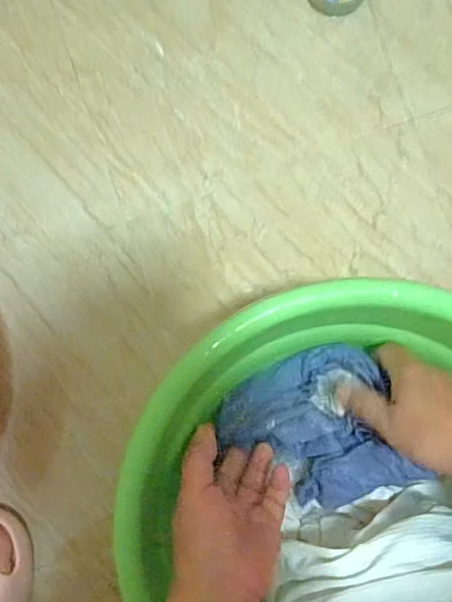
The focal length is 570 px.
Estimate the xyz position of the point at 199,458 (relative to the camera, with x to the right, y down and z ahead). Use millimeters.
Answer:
(-19, 115, 394)

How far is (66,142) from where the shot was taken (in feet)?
1.924

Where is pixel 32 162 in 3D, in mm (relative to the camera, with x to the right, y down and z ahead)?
(-194, -134, 582)

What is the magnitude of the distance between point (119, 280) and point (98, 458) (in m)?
0.177

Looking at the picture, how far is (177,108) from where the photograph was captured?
0.593 metres

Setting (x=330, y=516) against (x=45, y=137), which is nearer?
(x=330, y=516)

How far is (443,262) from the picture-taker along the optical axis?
1.855 feet

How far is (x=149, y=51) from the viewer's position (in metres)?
0.602

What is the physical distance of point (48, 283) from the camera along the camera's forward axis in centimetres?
56.1

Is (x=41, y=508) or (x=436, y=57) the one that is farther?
(x=436, y=57)

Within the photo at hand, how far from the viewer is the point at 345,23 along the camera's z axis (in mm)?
606

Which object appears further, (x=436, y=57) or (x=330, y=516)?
(x=436, y=57)

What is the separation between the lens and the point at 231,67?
1.973 ft

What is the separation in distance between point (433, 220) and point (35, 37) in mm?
435

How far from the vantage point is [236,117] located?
591 mm

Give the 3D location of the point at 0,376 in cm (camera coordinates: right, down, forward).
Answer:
(-22.3, 7.6, 54.2)

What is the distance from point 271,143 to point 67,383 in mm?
309

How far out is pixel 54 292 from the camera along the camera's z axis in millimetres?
559

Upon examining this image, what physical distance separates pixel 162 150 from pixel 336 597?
1.433 ft

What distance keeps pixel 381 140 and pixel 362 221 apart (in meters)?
0.082

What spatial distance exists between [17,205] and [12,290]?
0.086 meters
